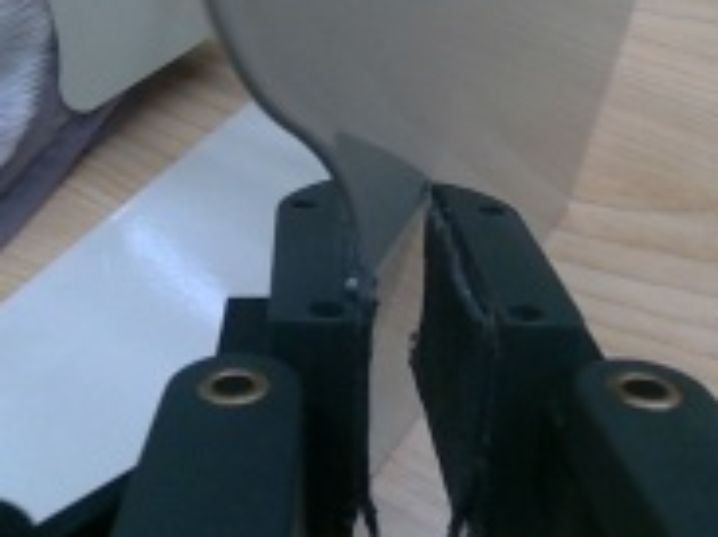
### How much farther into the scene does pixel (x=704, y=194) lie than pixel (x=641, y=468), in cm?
15.8

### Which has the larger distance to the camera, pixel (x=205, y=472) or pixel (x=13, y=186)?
pixel (x=13, y=186)

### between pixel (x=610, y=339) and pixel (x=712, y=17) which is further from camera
pixel (x=712, y=17)

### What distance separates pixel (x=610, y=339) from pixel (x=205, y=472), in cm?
14.0

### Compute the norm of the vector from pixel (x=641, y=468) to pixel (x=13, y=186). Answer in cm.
16.4

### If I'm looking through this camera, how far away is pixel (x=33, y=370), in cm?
17.0

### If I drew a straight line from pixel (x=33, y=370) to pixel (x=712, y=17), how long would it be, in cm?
23.9

